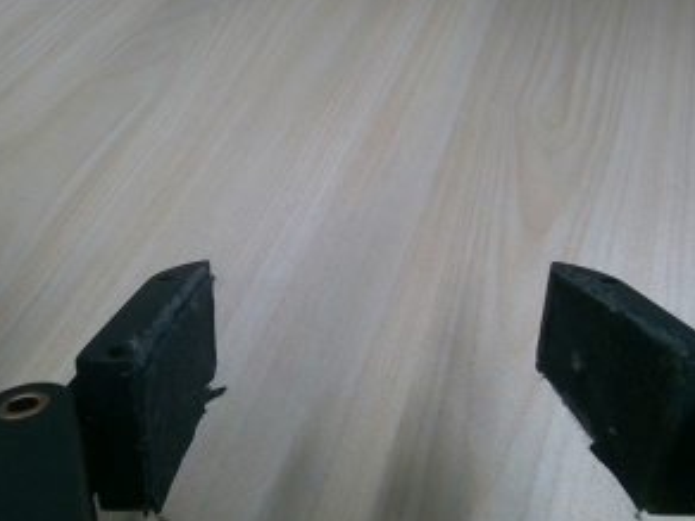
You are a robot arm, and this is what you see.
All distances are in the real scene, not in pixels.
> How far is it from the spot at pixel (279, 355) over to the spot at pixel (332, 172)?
Approximately 7.2 cm
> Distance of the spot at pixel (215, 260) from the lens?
Approximately 16.6 cm
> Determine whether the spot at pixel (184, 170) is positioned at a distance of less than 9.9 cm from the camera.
No
